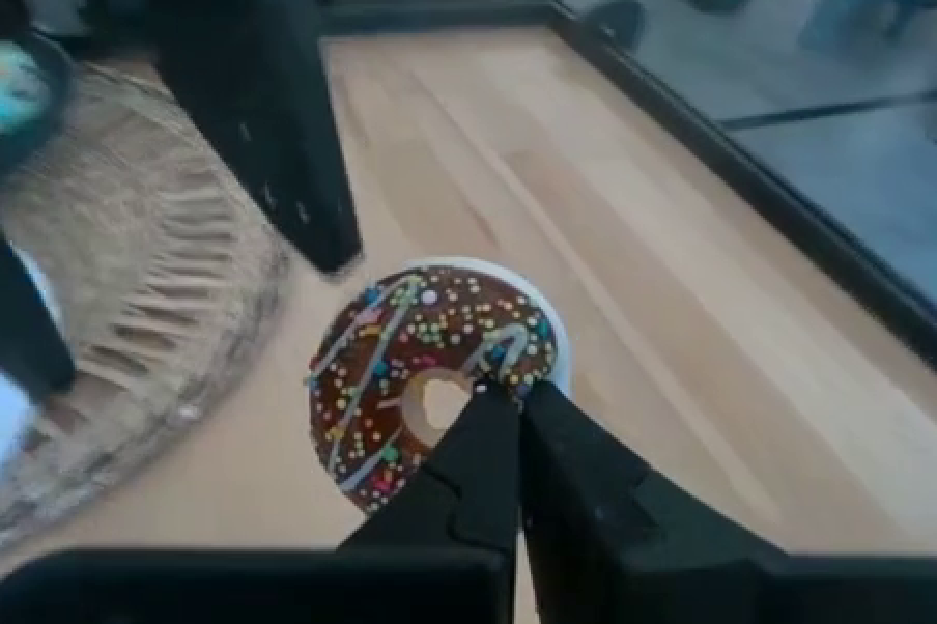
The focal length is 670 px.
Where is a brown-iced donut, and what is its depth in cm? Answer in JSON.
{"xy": [440, 318], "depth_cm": 11.3}
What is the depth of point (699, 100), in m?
2.62
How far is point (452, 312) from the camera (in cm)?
11.3
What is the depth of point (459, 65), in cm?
55.4
